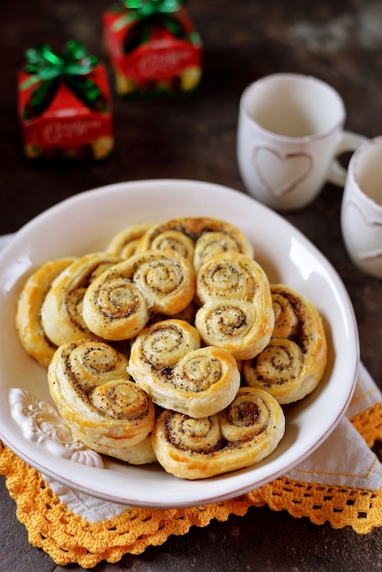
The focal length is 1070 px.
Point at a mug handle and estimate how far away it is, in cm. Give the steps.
Pixel: (344, 147)
Edges: (333, 183), (355, 133)
Span in the image = √((355 − 333)² + (183 − 133)²) = 55 px
Real span ≈ 4.0 cm
Distance from the camera = focal length × real span / span in the image = 1070 × 4.0 / 55 = 77.8 cm
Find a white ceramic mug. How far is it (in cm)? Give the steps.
Pixel: (291, 139)
Edges: (286, 208), (297, 75)
Span in the image = √((297 − 286)² + (208 − 75)²) = 133 px
Real span ≈ 10.0 cm
Distance from the camera = focal length × real span / span in the image = 1070 × 10.0 / 133 = 80.5 cm
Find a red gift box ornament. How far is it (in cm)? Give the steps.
Pixel: (65, 104)
Edges: (47, 46), (78, 158)
Span in the image = √((78 − 47)² + (158 − 46)²) = 116 px
Real span ≈ 8.8 cm
Distance from the camera = focal length × real span / span in the image = 1070 × 8.8 / 116 = 81.2 cm
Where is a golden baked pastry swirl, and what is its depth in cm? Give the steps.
Pixel: (219, 437)
Edges: (156, 455), (284, 418)
Span in the image = √((284 − 156)² + (455 − 418)²) = 133 px
Real span ≈ 7.8 cm
Distance from the camera = focal length × real span / span in the image = 1070 × 7.8 / 133 = 62.8 cm
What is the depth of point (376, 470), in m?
0.67
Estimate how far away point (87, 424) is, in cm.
62.3
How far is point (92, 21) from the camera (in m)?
0.97
